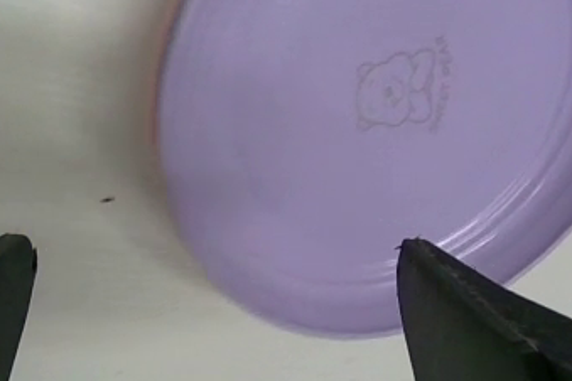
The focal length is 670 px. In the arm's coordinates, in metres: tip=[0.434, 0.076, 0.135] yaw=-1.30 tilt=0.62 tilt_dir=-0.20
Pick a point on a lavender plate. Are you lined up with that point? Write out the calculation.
Lavender plate: at (414, 46)
Spot straight below the gripper: (127, 121)
Gap right in the image ≈ 0.109 m
Gap up in the image ≈ 0.028 m
Image right, in the arm's axes = (cos(yaw), sin(yaw)) = (cos(-1.30), sin(-1.30)) = (0.267, -0.964)
Image up, in the arm's axes = (-sin(yaw), cos(yaw)) = (0.964, 0.267)
Move = gap right · image right + gap up · image up = 0.109 · (0.267, -0.964) + 0.028 · (0.964, 0.267) = (0.056, -0.098) m
New position = tip + move = (0.434, 0.076) + (0.056, -0.098) = (0.490, -0.022) m
Length of the move = √(0.056² + (-0.098)²) = 0.113 m
Lined up (within 0.02 m)? 0.113 ≥ 0.02, so no
